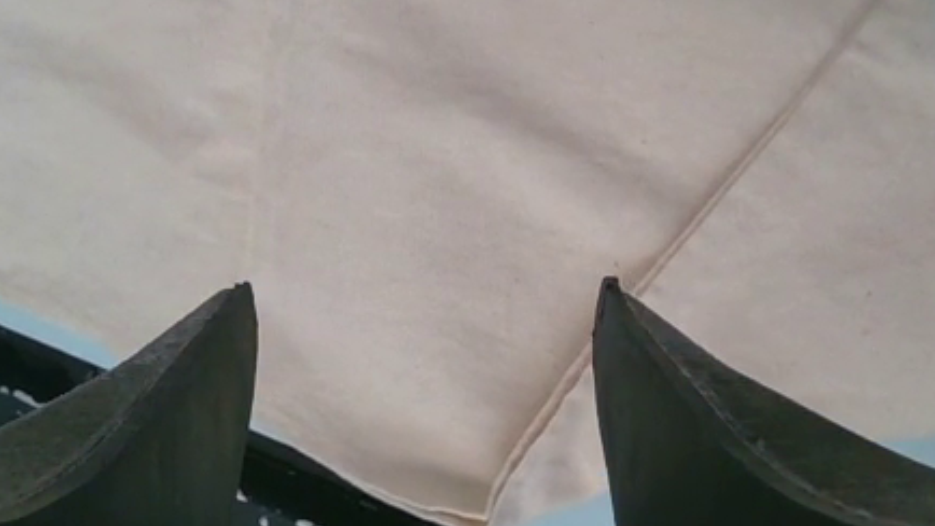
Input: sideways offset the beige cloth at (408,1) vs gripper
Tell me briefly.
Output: It comes to 0.2 in to the left.
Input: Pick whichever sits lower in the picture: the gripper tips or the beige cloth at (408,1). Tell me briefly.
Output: In the picture, the gripper tips appear lower than the beige cloth at (408,1).
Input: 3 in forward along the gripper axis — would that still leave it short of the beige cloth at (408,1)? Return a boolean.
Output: true
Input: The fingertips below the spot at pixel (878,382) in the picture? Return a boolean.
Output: False.
